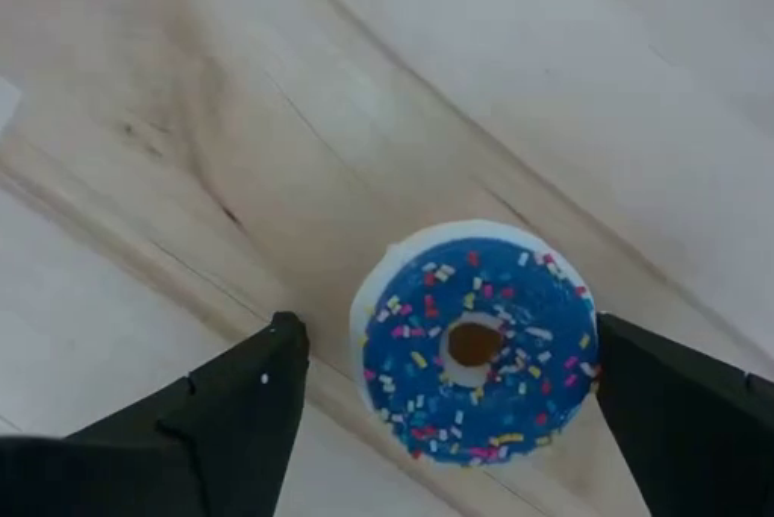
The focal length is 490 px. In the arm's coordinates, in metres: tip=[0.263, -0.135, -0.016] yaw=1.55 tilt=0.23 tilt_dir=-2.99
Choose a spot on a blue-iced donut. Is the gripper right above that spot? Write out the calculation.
Blue-iced donut: pixel (488, 279)
Going straight down, the gripper lands at: (450, 331)
Offset right in the image ~ 0.006 m
Offset up in the image ~ 0.015 m
Image right, in the arm's axes = (cos(yaw), sin(yaw)) = (cos(1.55), sin(1.55)) = (0.021, 1.000)
Image up, in the arm's axes = (-sin(yaw), cos(yaw)) = (-1.000, 0.021)
Move = offset right * image right + offset up * image up = 0.006 * (0.021, 1.000) + 0.015 * (-1.000, 0.021) = (-0.015, 0.006) m
Goal = tip + move = (0.263, -0.135) + (-0.015, 0.006) = (0.248, -0.129) m
Length of the move = sqrt((-0.015)**2 + 0.006**2) = 0.016 m
Lined up (within 0.02 m)? 0.016 < 0.02, so yes
